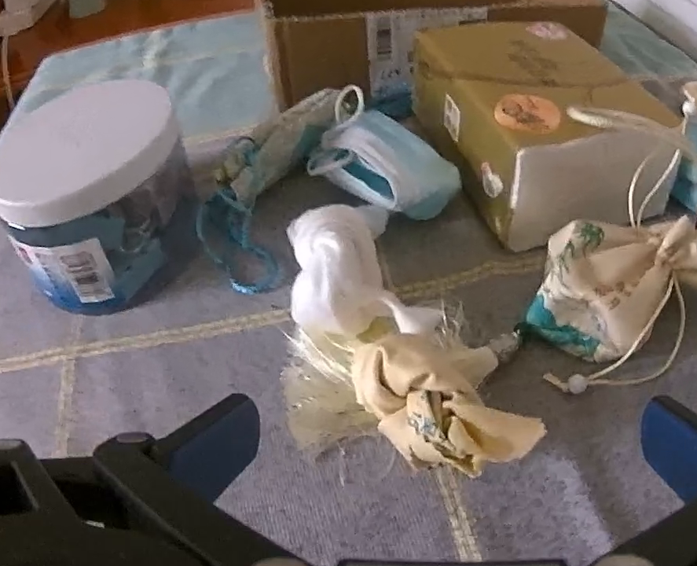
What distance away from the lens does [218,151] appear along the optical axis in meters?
0.34

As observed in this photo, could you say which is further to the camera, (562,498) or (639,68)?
(639,68)

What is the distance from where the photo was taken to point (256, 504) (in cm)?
19.4

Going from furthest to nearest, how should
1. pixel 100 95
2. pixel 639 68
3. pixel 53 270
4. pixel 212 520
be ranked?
1. pixel 639 68
2. pixel 100 95
3. pixel 53 270
4. pixel 212 520

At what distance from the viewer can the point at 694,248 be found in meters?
0.22

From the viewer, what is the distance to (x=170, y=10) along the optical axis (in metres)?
0.69

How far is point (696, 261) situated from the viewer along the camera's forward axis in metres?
0.22

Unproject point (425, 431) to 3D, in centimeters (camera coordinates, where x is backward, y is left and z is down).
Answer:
(-18.3, -2.4, 4.8)

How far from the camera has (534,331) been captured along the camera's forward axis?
0.733 feet

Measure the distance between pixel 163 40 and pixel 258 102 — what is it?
0.542 feet

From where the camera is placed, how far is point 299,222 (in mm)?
231

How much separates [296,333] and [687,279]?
16.8 centimetres

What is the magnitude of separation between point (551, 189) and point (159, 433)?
19.1 centimetres

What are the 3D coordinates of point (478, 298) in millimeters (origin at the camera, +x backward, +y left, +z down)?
(-248, -56, 7)

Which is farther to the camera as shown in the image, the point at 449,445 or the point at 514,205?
the point at 514,205

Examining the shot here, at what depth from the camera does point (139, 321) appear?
0.842ft

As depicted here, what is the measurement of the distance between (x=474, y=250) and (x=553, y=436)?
10.0cm

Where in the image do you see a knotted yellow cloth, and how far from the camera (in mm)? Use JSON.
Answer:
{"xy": [443, 402], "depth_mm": 187}
